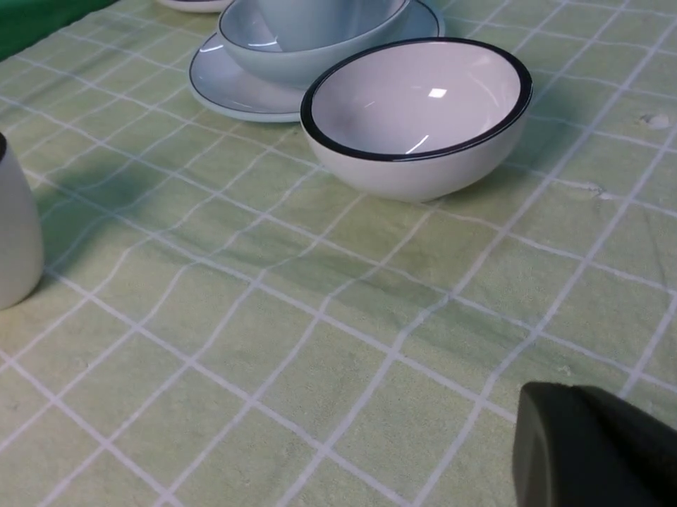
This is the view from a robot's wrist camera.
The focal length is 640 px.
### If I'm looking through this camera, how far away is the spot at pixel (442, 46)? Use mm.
350

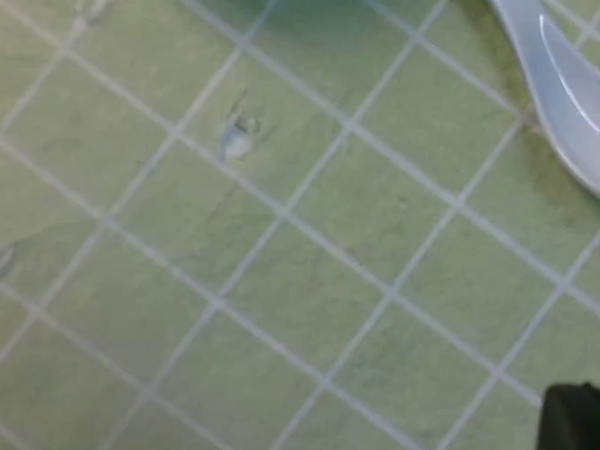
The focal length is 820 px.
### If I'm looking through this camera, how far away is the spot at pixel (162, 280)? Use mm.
286

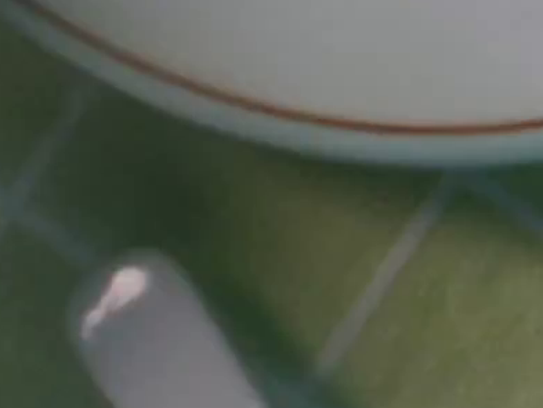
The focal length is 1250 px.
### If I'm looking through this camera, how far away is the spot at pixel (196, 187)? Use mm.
177

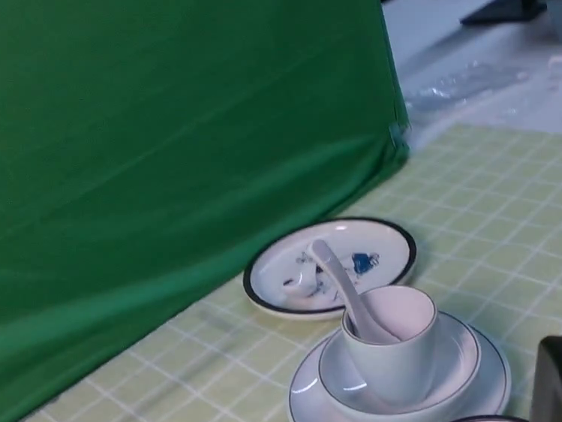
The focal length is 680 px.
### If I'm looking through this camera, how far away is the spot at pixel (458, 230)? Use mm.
762

